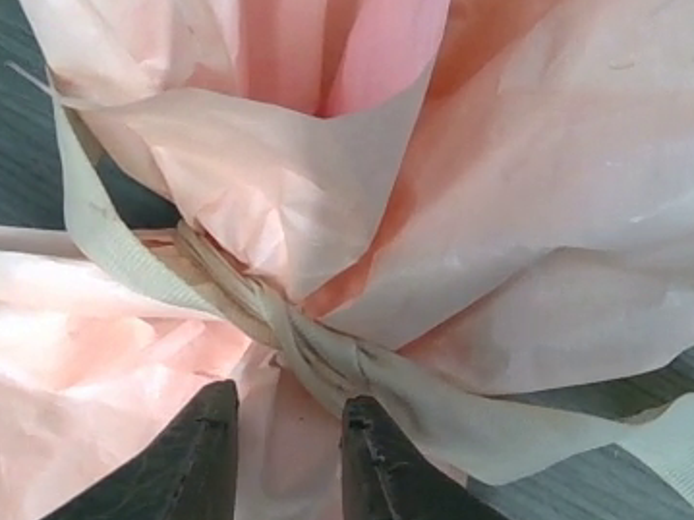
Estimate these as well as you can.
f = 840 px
Query: Distance of the spot at pixel [155, 418] from the lens? I need it in cm. No need to be exact.
Result: About 19 centimetres
Query: Distance of the spot at pixel [314, 410] from the lens? I need it in cm. No need to be exact.
Result: About 15 centimetres
Query: Distance of the spot at pixel [33, 285] from the lens? I need it in cm. No need to be exact.
Result: About 17 centimetres
Query: Distance of the spot at pixel [522, 319] from the lens? I need it in cm. No need to be exact.
Result: About 15 centimetres
Query: Distance of the spot at pixel [370, 161] from the lens? I need it in cm. No need to be exact.
Result: About 13 centimetres
Query: Distance of the spot at pixel [399, 348] from the lens? I need it in cm. No need to be exact.
Result: About 15 centimetres
